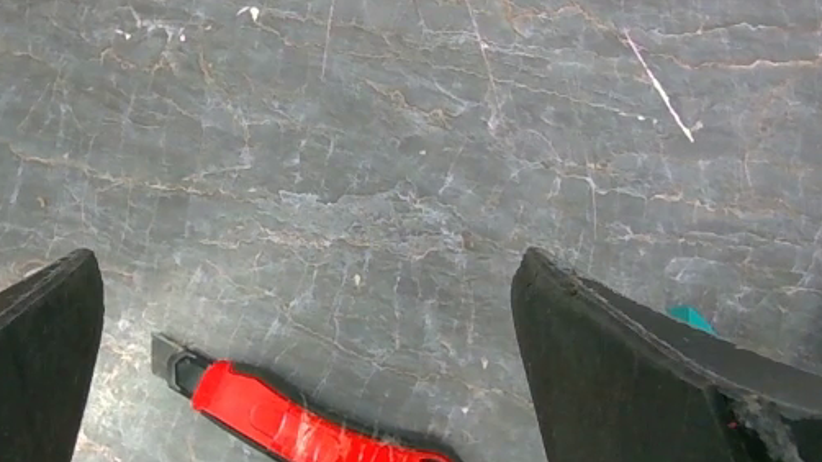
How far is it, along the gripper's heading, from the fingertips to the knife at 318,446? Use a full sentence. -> The forward distance from the fingertips along the approach axis to the knife at 318,446 is 0.027 metres.
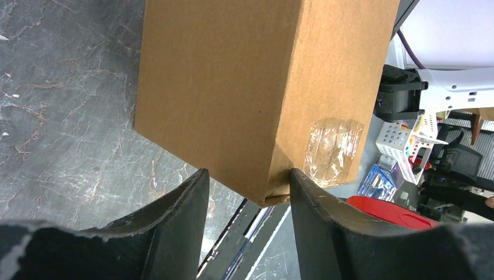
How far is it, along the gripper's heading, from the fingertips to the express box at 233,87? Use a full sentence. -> The forward distance from the fingertips along the approach axis to the express box at 233,87 is 0.035 metres.
